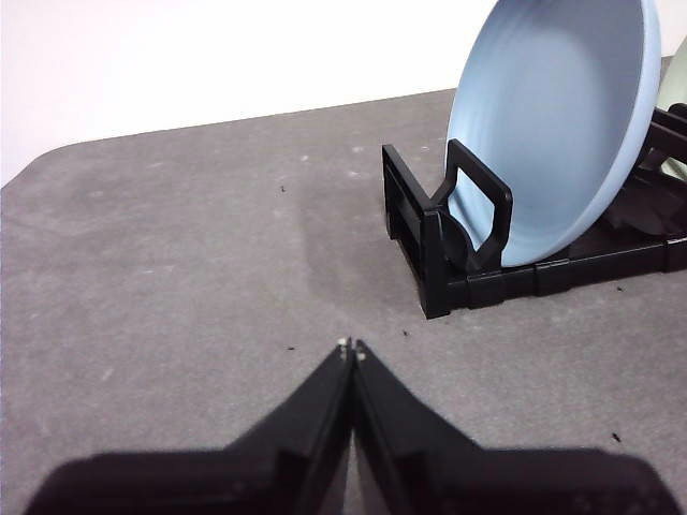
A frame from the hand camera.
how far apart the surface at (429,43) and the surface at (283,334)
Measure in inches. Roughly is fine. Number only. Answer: 23
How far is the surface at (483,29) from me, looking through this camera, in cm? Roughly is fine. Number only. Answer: 37
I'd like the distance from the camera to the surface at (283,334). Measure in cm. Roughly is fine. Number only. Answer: 32
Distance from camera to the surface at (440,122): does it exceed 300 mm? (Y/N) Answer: Y
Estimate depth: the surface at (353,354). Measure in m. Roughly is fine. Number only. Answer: 0.12
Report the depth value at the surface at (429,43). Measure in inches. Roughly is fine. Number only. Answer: 29
